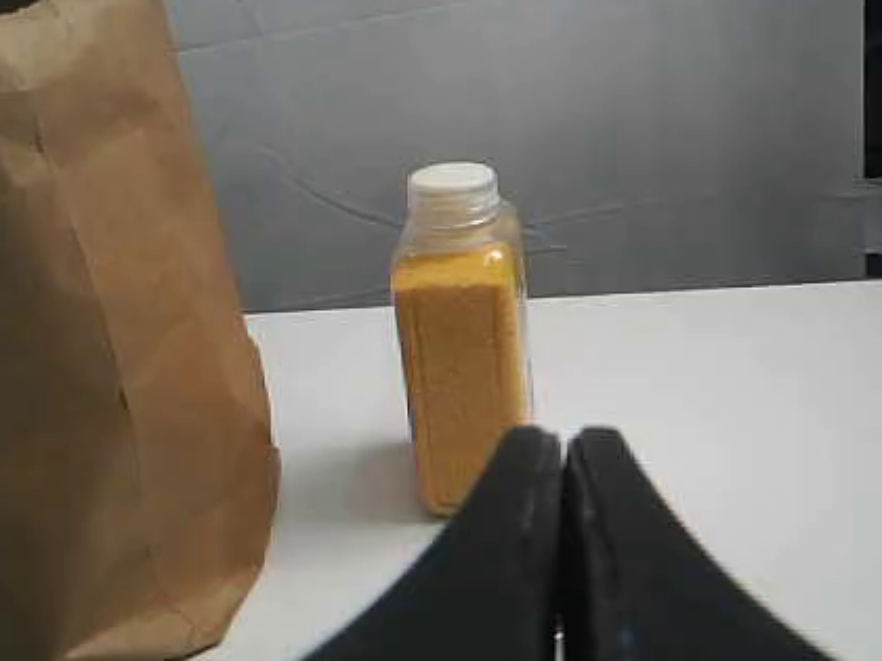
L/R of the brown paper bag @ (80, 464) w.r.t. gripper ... left
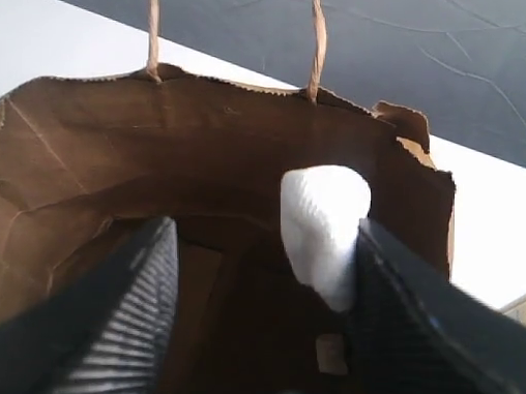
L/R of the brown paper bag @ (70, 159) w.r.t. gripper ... left
